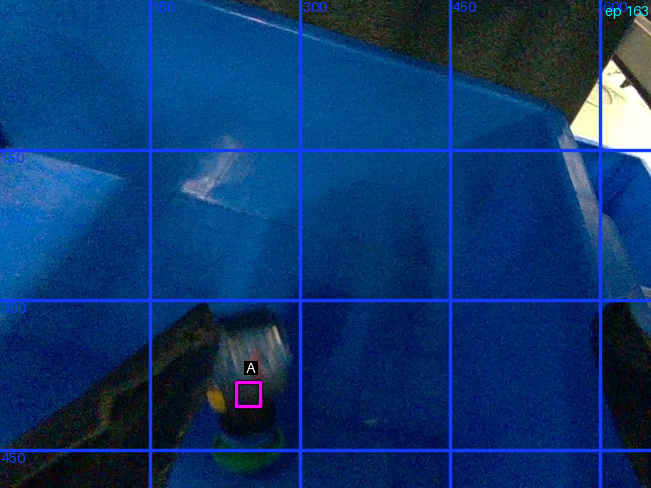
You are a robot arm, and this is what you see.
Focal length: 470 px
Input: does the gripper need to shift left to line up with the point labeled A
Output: Yes
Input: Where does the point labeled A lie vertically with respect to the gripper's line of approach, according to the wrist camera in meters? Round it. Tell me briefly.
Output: A correction of 0.13 metres down.
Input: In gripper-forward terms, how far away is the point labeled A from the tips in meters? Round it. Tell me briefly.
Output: 0.08 metres forward.
